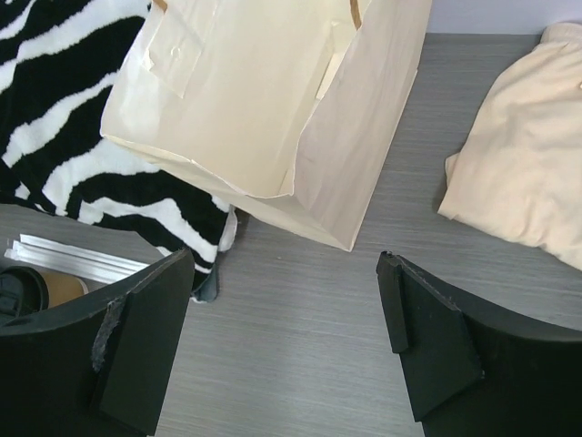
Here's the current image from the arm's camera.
[INFO] pixel <54, 66> camera depth: 36.6 cm
[INFO] pixel <471, 275> distance from viewpoint: 43.0 cm
[INFO] depth to pixel <116, 341>: 8.8 cm
[INFO] pixel <207, 96> depth (from camera): 26.6 cm
[INFO] pixel <289, 302>/pixel <76, 144> closer to camera: pixel <76, 144>
[INFO] pixel <106, 261> depth from viewpoint: 51.8 cm
